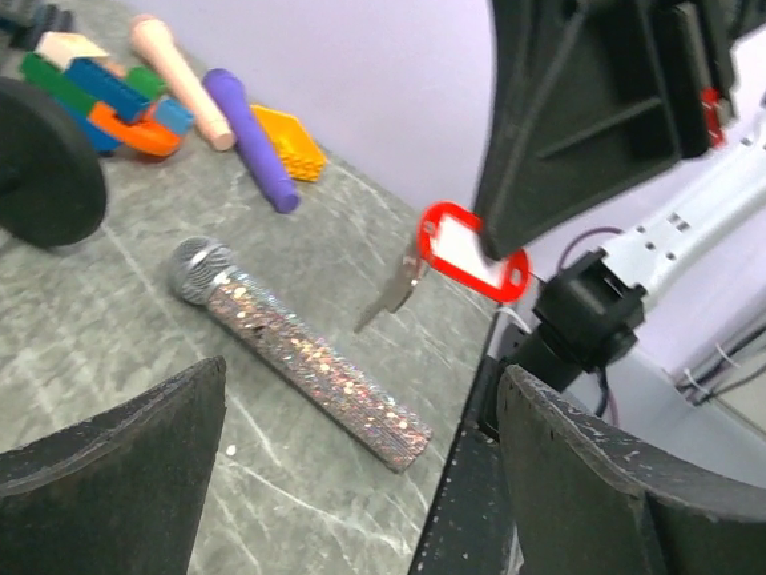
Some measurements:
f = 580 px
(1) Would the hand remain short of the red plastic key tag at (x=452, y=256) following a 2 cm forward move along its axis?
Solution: Yes
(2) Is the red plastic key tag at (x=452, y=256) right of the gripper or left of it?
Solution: Right
